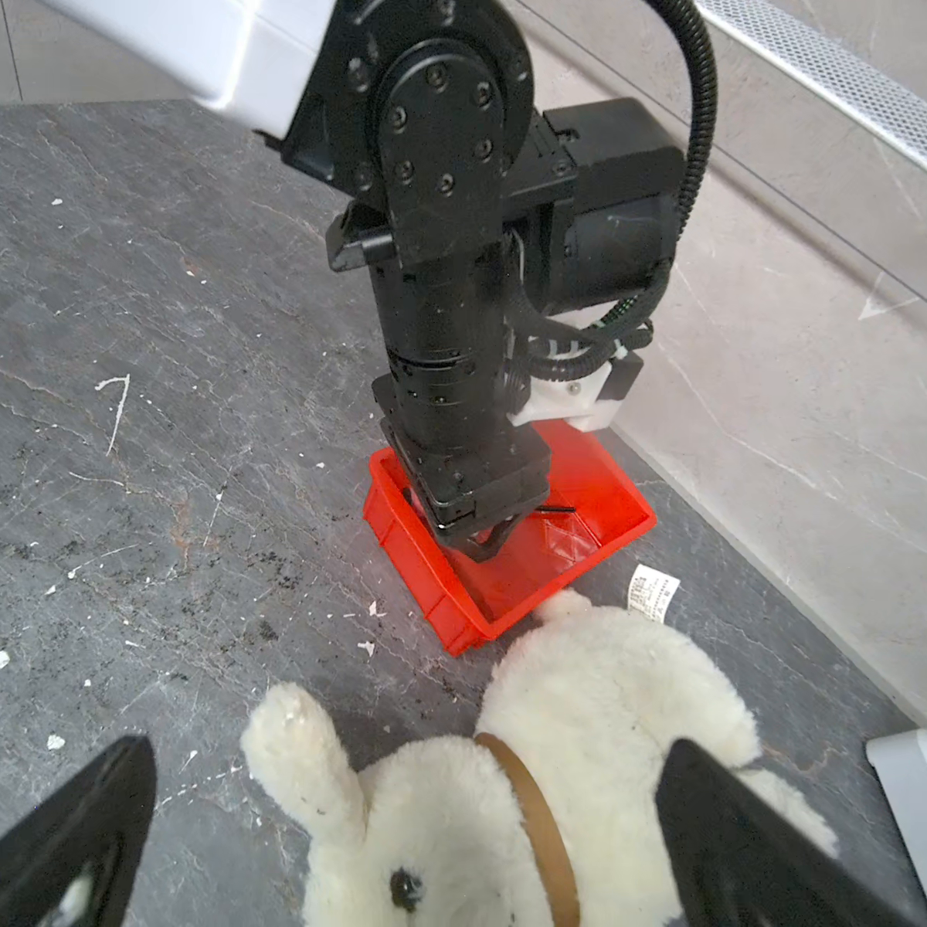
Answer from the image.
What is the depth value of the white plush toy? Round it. 25 cm
